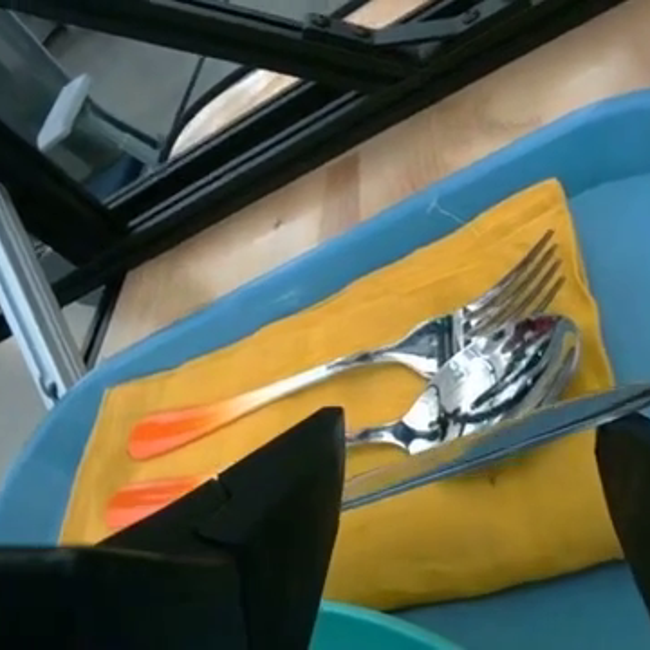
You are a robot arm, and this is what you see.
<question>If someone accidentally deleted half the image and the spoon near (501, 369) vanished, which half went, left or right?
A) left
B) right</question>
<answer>B)</answer>
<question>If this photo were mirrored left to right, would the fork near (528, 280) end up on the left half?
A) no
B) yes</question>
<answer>B)</answer>
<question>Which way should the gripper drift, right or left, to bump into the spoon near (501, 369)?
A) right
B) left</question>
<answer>A)</answer>
